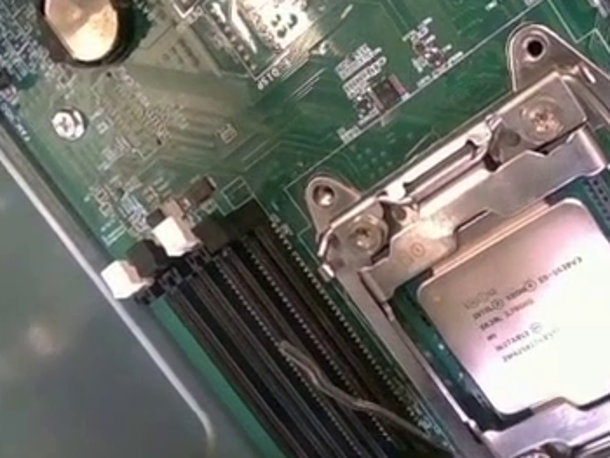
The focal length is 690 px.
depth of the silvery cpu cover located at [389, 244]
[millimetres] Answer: 154 millimetres
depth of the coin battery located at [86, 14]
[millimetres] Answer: 165 millimetres
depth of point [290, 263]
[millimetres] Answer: 166 millimetres
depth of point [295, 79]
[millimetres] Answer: 156 millimetres
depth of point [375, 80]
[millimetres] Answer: 150 millimetres
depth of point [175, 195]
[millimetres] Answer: 177 millimetres
